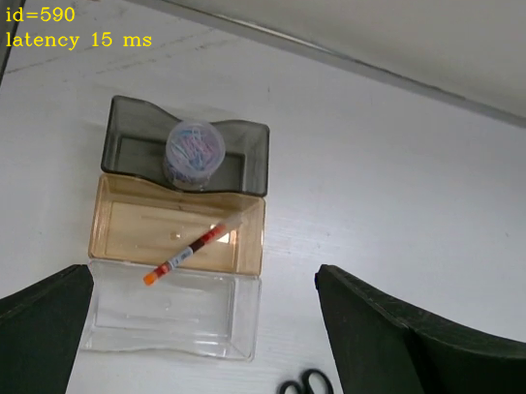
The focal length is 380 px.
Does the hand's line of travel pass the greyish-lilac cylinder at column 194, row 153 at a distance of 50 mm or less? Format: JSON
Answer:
{"estimate": false}
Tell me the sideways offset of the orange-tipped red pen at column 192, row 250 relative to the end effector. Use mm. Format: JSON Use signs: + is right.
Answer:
{"right_mm": -20}
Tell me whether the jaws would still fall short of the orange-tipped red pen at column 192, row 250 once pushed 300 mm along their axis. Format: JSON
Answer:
{"estimate": false}
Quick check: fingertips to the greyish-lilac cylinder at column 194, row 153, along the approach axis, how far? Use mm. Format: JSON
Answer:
{"estimate_mm": 221}
